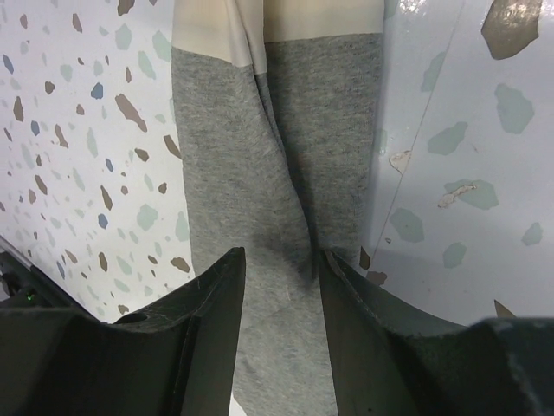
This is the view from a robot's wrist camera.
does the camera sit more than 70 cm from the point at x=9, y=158 no
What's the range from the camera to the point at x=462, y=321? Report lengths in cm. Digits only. 13.6
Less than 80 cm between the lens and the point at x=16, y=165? yes
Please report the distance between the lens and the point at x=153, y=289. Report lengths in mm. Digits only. 264
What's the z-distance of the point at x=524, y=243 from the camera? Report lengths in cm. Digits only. 11.5
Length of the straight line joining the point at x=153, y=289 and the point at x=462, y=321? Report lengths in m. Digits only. 0.216
